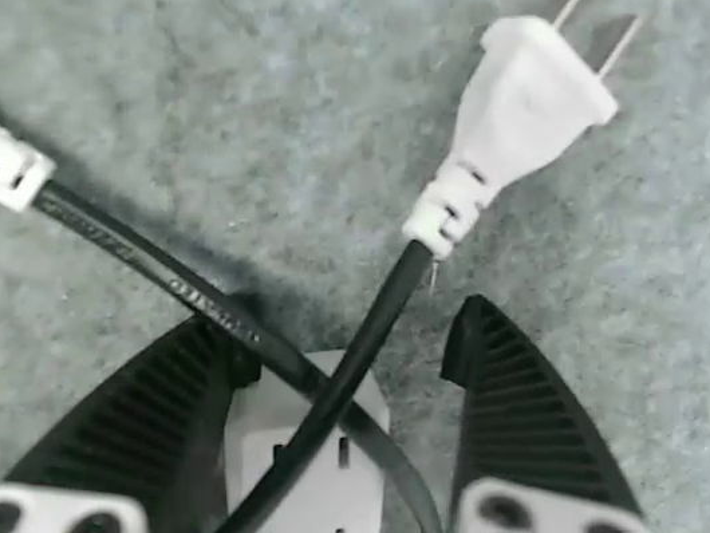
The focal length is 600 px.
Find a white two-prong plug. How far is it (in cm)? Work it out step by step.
Pixel: (524, 97)
Edge pixels: (475, 70), (552, 161)
Apparent size = √((552 - 475)² + (161 - 70)²) = 119 px
True size ≈ 2.1 cm
Depth = focal length · true size / apparent size = 600 · 2.1 / 119 = 10.6 cm
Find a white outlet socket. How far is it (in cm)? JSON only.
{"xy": [338, 496], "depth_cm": 11.6}
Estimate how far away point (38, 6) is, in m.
0.09
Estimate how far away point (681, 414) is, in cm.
15.2
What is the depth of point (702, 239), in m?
0.13
